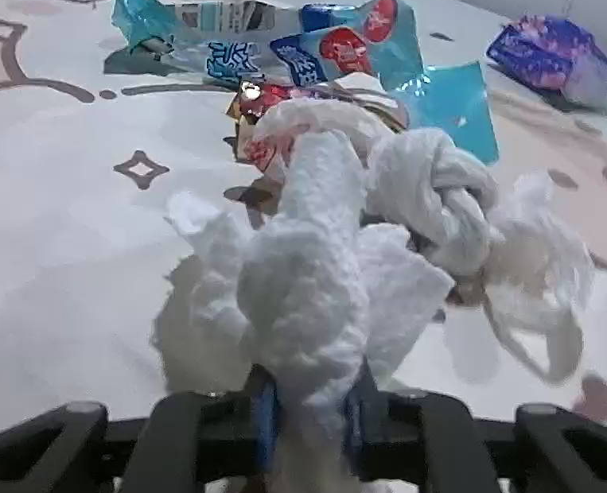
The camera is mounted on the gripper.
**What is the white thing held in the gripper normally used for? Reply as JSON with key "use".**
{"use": "wiping or cleaning up"}

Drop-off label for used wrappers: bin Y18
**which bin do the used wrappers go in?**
bin Y18

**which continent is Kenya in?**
Africa

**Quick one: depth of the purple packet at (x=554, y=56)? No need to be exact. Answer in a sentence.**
It's 518 millimeters away.

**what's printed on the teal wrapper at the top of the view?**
Characters in blue and white, plus red patches

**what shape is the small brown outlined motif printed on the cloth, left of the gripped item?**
four-pointed star / diamond

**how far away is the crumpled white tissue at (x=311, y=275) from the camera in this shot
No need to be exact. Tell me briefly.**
Roughly 114 millimeters.

